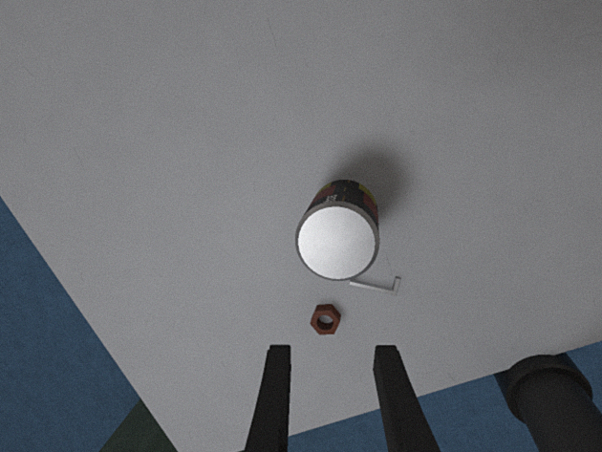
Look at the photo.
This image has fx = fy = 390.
Now find how far pixel (x=325, y=100) is from the hex key near (x=378, y=288). I need it in metres. Answer: 0.22 m.
Am I right that the nut near (x=323, y=326) is closer to the camera than pixel (x=502, y=439), or not? Answer: Yes.
Give me the depth of the hex key near (x=378, y=288). I need it in metres. Answer: 0.46 m.
What's the distance from my viewpoint to the can near (x=339, y=231)? I need it in metres. Answer: 0.34 m.
What's the 3D distance the nut near (x=323, y=326) to pixel (x=322, y=106)? I need it in metres. Answer: 0.26 m.
Could you estimate how far pixel (x=158, y=440) is from the camera? I need it in metres. Answer: 1.17 m.
How far from the camera would you say pixel (x=179, y=85) is? I need it in metres. Answer: 0.43 m.
